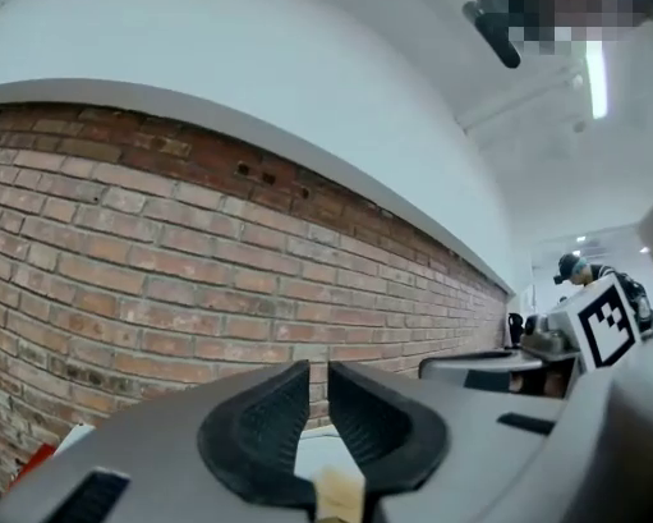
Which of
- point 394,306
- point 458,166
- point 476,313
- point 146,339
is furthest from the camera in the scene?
point 476,313

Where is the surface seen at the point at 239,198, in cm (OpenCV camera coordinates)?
(-23.0, -16.9, 47.5)

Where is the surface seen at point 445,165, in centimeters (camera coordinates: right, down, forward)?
(68.3, -55.2, 95.9)

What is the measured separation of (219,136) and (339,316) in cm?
65.4

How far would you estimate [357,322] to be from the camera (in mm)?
626

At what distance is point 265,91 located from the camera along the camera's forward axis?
39.6cm

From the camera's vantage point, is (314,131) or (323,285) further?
(323,285)

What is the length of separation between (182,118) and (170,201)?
8.80 inches

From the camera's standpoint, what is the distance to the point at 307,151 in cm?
48.2

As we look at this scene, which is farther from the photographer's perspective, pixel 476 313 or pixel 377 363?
pixel 476 313

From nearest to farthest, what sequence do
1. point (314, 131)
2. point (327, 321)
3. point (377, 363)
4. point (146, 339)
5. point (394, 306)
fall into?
point (146, 339) → point (314, 131) → point (327, 321) → point (377, 363) → point (394, 306)

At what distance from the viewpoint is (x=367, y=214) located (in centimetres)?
72.8

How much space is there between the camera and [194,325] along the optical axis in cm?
37.4

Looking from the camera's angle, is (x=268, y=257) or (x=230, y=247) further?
(x=268, y=257)

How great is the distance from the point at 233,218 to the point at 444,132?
148.0cm

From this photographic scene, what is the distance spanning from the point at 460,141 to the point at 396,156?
1.29 meters

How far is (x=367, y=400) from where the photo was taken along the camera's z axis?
0.221 ft

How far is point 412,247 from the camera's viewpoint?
86.2cm

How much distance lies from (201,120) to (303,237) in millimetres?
423

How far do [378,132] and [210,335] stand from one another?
2.731ft

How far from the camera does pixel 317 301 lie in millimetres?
557

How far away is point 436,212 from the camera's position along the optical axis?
2.511 ft

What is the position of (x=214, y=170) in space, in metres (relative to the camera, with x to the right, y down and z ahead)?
(-0.298, -0.246, 0.445)
